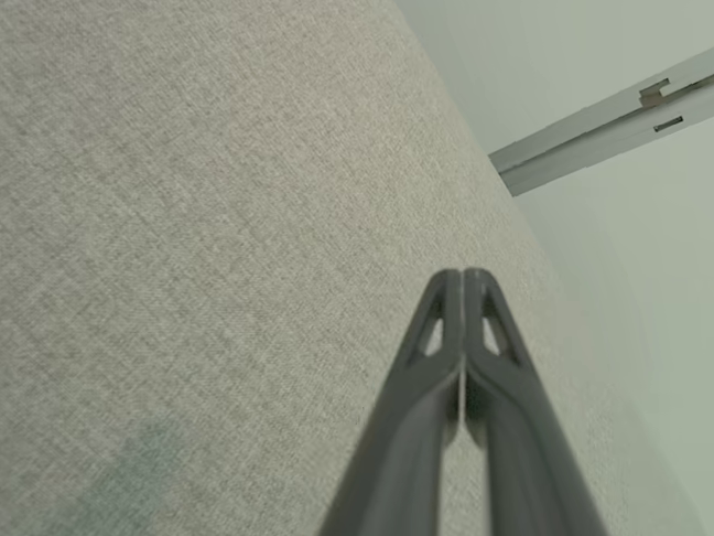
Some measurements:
Can you see whether the spot at pixel (11, 258) or the spot at pixel (575, 332) is farther from the camera? The spot at pixel (575, 332).
Can you tell how far the spot at pixel (133, 473) is from the camera? 14.6 cm.
Depth estimate for the spot at pixel (375, 102), please. 28.7 cm.
Find the distance between the spot at pixel (393, 120) and the camera. 29.6 cm.
